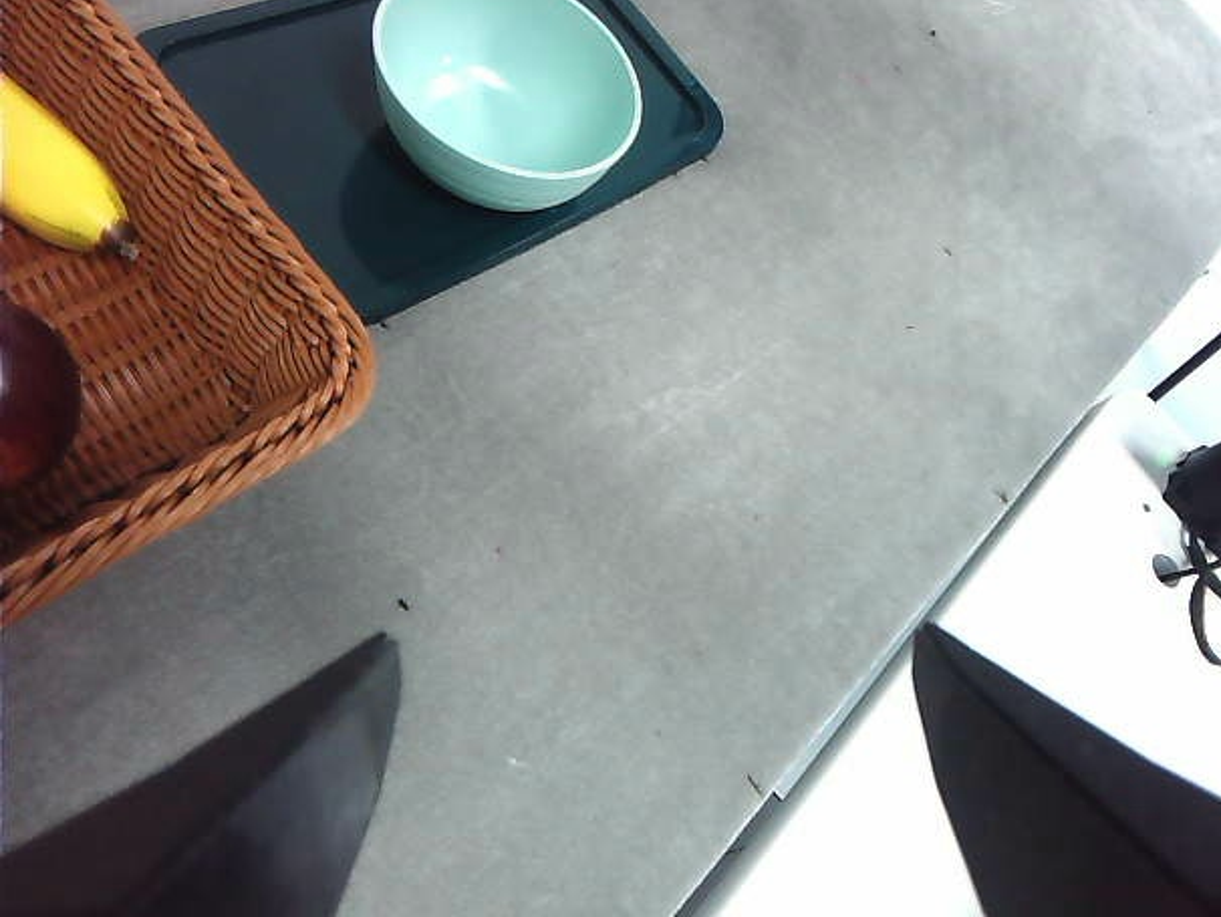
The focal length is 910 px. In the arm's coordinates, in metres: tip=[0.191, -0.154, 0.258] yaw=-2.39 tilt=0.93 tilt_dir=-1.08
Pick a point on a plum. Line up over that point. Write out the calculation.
Plum: pixel (31, 389)
Going straight down, the gripper lands at: (437, 851)
Offset right in the picture ≈ -0.143 m
Offset up in the picture ≈ 0.115 m
Picture right, in the arm's axes = (cos(yaw), sin(yaw)) = (cos(-2.39), sin(-2.39)) = (-0.731, -0.683)
Picture up, in the arm's axes = (-sin(yaw), cos(yaw)) = (0.683, -0.731)
Move = offset right × picture right + offset up × picture up = -0.143 × (-0.731, -0.683) + 0.115 × (0.683, -0.731) = (0.183, 0.014) m
New position = tip + move = (0.191, -0.154) + (0.183, 0.014) = (0.374, -0.140) m
Distance to move = √(0.183² + 0.014²) = 0.184 m
Lined up to begin with (within 0.02 m)? 0.184 ≥ 0.02, so no
